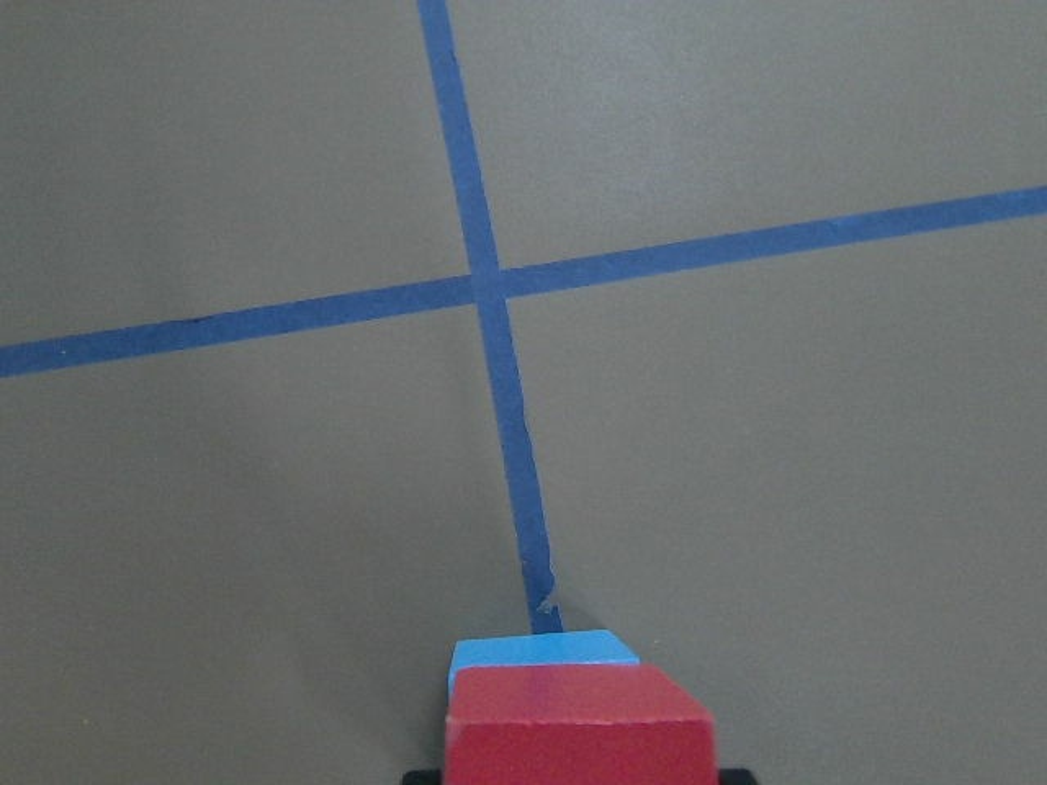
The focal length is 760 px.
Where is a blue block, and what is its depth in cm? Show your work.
Pixel: (597, 645)
Edges: (451, 668), (619, 640)
Span in pixels = sqrt((619 - 451)^2 + (668 - 640)^2) = 170 px
Physical span: about 5.0 cm
Distance = focal length * physical span / span in pixels = 760 * 5.0 / 170 = 22.4 cm
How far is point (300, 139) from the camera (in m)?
0.256
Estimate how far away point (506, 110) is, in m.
0.262
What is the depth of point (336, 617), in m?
0.235
